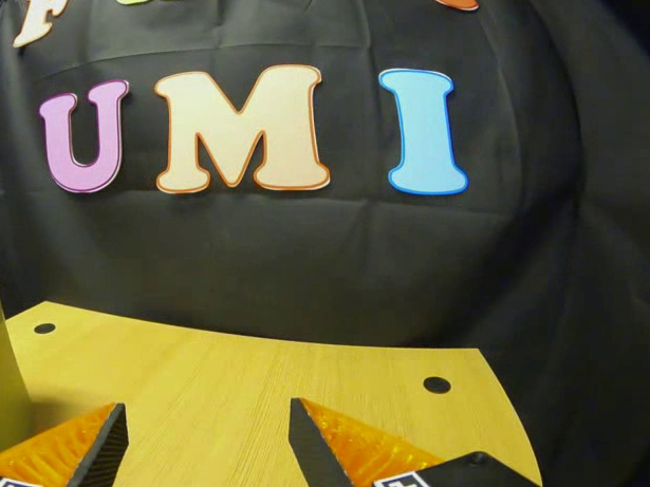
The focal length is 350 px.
I want to know how far the spot at pixel (249,363) is from the camera.
A: 24.1 inches
B: 13.3 inches
Answer: A
Report the depth value at the spot at pixel (42,137).
A: 16.3 inches
B: 56.6 inches
C: 37.4 inches
D: 24.7 inches
Answer: D
Please report the distance between the lens and the black cloth at pixel (273,250).
A: 59.3 inches
B: 27.5 inches
Answer: B
The spot at pixel (424,229) or the light wooden table at pixel (230,420): which one is nearer the camera?
A: the spot at pixel (424,229)
B: the light wooden table at pixel (230,420)
Answer: B
